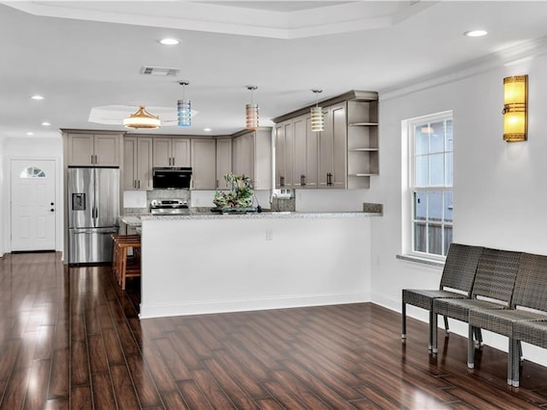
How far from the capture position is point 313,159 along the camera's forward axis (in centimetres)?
721

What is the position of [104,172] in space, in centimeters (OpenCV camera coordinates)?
(-304, -58, 1003)

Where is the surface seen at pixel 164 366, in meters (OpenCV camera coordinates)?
(-0.80, 1.19, 4.11)

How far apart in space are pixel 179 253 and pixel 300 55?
97.7 inches

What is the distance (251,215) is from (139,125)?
61.9 inches

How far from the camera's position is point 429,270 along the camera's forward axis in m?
5.53

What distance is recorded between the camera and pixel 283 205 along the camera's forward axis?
9313 mm

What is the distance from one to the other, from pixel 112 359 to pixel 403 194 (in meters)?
3.39

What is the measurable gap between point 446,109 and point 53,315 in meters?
4.45

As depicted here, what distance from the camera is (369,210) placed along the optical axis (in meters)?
6.62

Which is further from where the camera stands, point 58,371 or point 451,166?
point 451,166

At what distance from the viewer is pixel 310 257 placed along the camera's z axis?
251 inches

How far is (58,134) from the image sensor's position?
10704 millimetres

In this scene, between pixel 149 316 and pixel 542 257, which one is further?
pixel 149 316

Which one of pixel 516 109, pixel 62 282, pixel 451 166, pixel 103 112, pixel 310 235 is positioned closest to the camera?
pixel 516 109

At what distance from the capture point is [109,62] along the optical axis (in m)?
4.79

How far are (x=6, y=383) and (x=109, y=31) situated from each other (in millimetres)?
2499

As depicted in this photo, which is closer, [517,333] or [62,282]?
[517,333]

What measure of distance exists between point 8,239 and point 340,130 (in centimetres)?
827

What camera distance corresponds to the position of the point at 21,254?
11475 millimetres

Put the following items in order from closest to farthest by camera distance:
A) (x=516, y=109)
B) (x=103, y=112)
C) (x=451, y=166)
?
(x=516, y=109) → (x=451, y=166) → (x=103, y=112)

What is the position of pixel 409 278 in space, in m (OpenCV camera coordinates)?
(1.43, 0.77, 5.88)

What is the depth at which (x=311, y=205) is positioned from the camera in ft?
26.8
